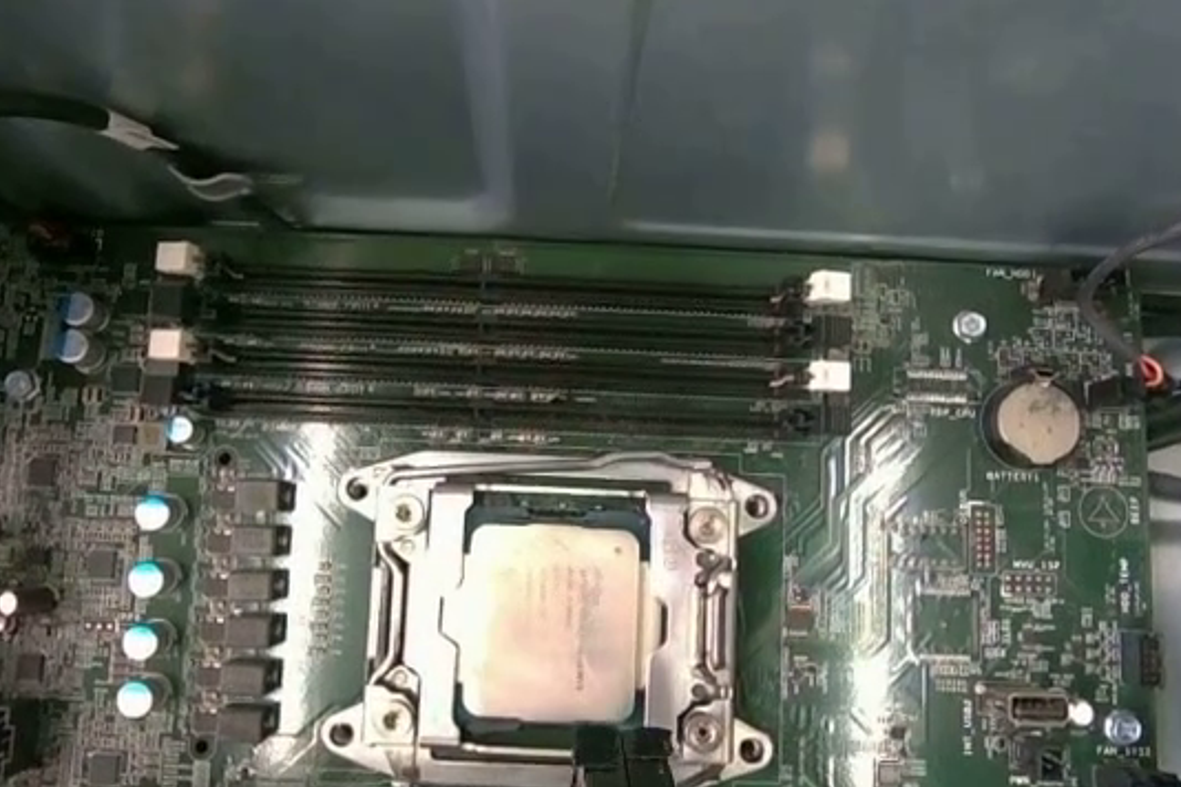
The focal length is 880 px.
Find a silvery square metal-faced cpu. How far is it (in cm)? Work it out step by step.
Position in the image: (554, 591)
Opposite edges: (373, 616), (733, 626)
Size in pixels = √((733 − 373)² + (626 − 616)²) = 360 px
True size ≈ 8.1 cm
Depth = focal length × true size / size in pixels = 880 × 8.1 / 360 = 19.8 cm
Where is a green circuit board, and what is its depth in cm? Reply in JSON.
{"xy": [932, 575], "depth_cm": 20.7}
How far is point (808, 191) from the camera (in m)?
0.185
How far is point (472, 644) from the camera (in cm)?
19.5
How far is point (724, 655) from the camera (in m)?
0.197
